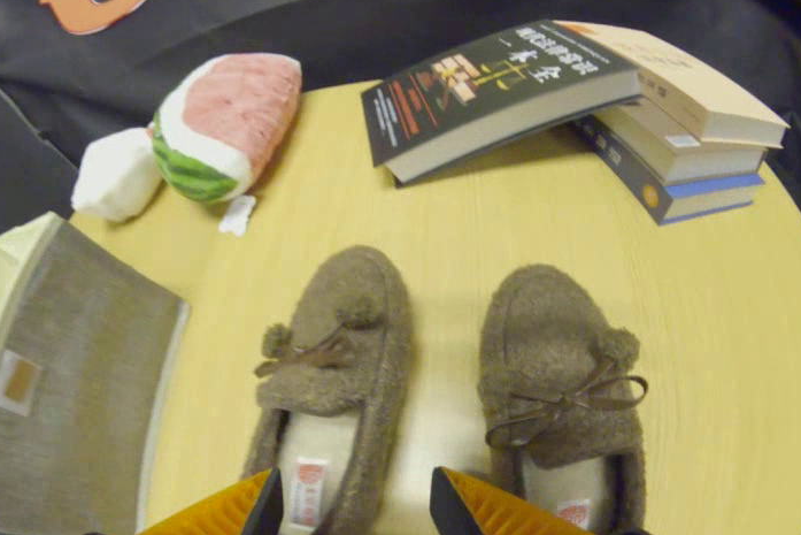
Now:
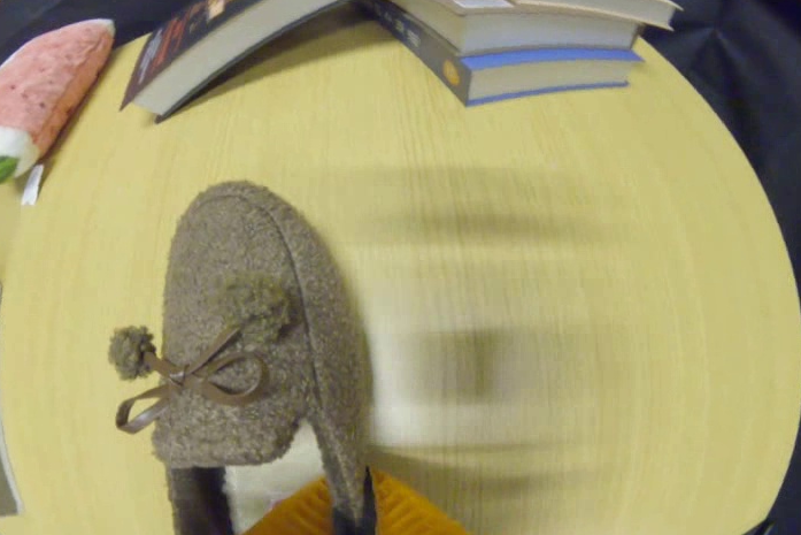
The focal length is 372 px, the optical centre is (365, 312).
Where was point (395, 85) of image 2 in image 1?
[607, 199]
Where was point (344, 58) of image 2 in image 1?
[559, 163]
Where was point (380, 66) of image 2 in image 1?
[591, 178]
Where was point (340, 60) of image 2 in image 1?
[557, 165]
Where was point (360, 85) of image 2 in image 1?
[581, 194]
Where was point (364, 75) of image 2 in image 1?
[581, 184]
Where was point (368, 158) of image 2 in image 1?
[603, 261]
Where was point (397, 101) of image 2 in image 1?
[611, 214]
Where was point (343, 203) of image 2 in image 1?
[592, 296]
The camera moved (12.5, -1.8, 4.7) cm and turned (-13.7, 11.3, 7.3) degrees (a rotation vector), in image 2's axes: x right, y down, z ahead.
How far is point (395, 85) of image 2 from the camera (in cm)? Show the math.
In image 1: (607, 199)
Lens distortion: too large to triangulate
Depth ≈ 22.3 cm
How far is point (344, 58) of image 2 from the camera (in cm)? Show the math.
In image 1: (559, 163)
Lens distortion: too large to triangulate
Depth ≈ 23.6 cm
